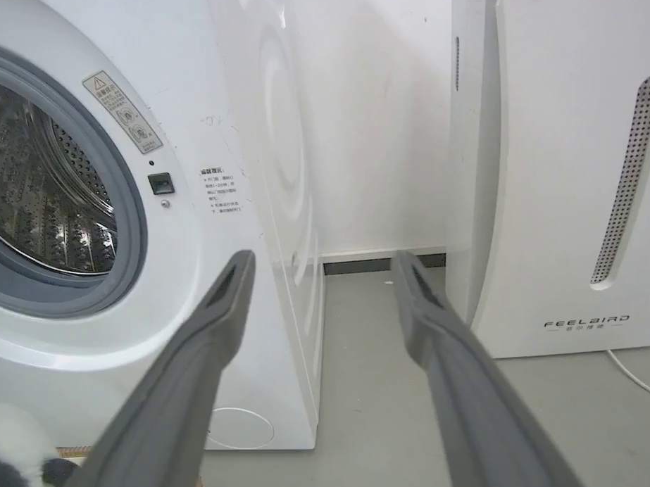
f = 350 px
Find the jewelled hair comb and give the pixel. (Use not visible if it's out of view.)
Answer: not visible
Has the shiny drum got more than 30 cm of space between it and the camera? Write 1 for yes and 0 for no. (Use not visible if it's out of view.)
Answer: 1
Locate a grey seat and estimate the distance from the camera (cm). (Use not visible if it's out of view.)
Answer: not visible
